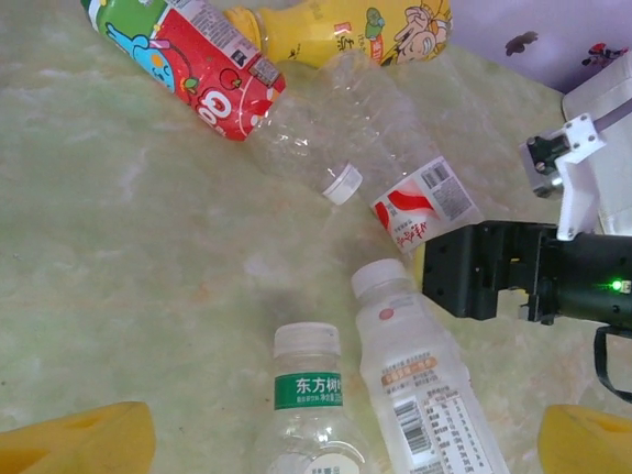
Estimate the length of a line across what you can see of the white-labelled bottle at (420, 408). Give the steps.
True size ~ 6.3 cm
Endpoints: (379, 427), (471, 387)
Apparent size = sqrt((471 - 379)**2 + (427 - 387)**2) = 100 px
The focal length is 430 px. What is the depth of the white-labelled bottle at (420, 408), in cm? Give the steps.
Distance = focal length * true size / apparent size = 430 * 6.3 / 100 = 27.1 cm
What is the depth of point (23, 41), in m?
0.271
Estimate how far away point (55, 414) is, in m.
0.218
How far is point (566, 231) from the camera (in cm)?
25.8
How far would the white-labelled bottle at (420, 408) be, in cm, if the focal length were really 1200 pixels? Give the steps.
Distance = focal length * true size / apparent size = 1200 * 6.3 / 100 = 75.6 cm
